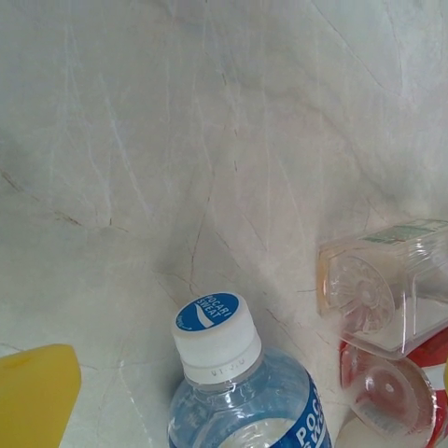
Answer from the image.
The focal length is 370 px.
Should the operator aim the camera further left or right to push the bottle @ (393, 285) out of the frame sooner?
Left.
To blur out the bottle @ (393, 285) for privacy, which half of the image should I blur, right or left?
Right.
